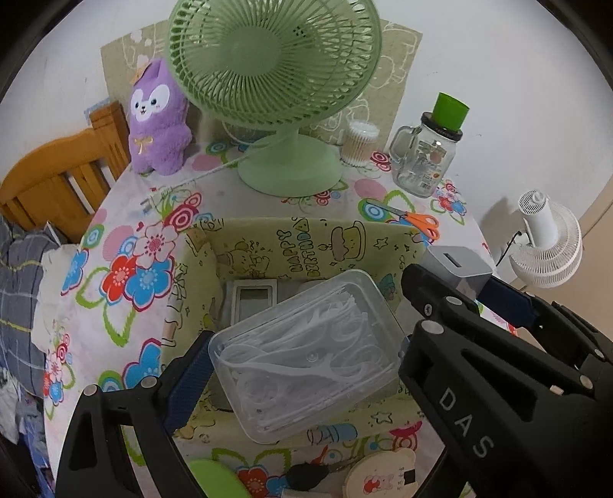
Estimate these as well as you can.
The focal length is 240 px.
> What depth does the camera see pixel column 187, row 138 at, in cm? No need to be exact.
32 cm
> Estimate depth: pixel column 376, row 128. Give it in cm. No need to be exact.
35 cm
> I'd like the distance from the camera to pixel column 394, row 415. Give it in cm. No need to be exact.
11 cm
